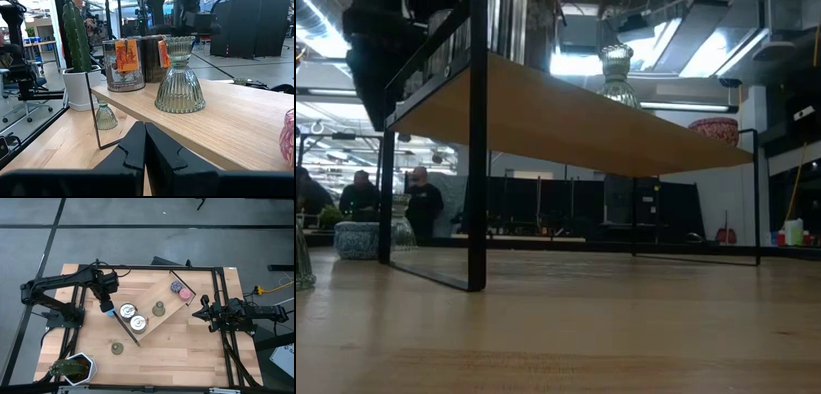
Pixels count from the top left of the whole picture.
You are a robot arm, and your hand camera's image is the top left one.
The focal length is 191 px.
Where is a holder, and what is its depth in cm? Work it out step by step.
Pixel: (179, 78)
Edge pixels: (179, 37), (179, 112)
Apparent span = 112 − 37 = 75 px
True span ≈ 9.5 cm
Distance = focal length × true span / apparent span = 191 × 9.5 / 75 = 24.2 cm
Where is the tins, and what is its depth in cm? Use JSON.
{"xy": [123, 65], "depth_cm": 31.9}
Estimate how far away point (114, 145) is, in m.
0.452
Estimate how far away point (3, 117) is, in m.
2.638
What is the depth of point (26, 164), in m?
0.409
